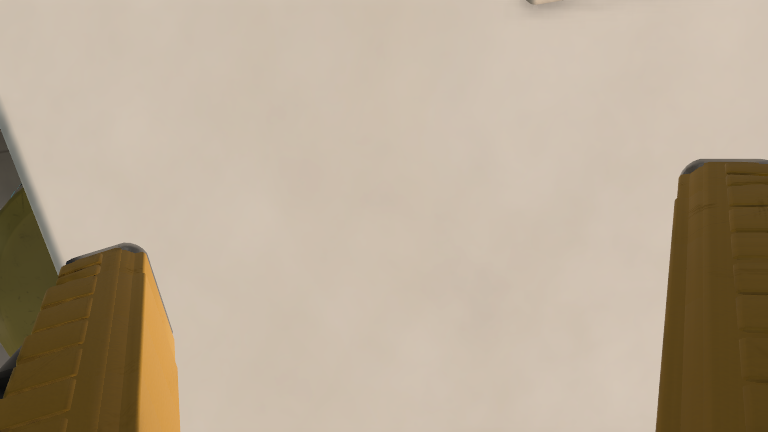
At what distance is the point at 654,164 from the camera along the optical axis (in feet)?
1.29

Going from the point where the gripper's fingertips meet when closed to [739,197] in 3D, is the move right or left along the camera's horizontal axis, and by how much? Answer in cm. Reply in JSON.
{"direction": "right", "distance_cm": 5.9}

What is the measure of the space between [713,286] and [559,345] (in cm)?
34.7

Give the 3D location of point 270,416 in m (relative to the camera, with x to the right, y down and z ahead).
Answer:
(-0.076, 0.134, 0.474)

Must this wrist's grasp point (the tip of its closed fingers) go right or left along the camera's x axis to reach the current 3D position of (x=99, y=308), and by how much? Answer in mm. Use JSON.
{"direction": "left", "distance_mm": 61}

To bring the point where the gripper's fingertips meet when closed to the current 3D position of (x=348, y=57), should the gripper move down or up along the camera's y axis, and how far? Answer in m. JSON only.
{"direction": "up", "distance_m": 0.094}

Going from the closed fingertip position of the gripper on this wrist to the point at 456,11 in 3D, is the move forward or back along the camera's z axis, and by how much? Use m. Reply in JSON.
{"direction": "forward", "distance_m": 0.197}

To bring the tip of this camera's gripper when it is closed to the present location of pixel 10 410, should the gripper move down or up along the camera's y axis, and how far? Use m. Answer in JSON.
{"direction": "down", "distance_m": 0.020}

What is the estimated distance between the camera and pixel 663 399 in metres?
0.09

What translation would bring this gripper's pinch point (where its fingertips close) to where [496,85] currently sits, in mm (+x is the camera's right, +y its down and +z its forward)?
(54, -79, 210)

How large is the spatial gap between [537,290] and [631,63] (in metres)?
0.14

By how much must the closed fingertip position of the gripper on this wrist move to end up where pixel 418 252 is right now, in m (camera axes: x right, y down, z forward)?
(0.014, 0.012, 0.252)

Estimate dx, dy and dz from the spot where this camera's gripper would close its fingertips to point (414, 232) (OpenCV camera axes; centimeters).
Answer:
(1.2, 0.0, 24.7)

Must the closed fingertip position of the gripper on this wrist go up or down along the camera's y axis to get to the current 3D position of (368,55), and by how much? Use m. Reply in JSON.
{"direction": "up", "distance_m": 0.095}

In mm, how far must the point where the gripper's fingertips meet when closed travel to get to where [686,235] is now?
64

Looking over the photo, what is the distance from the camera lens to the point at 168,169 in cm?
40.8

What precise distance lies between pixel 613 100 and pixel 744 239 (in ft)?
0.91

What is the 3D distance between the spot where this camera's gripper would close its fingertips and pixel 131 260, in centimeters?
6.4

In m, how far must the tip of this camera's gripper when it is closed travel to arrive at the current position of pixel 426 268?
0.26

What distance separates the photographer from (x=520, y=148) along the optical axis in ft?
1.29
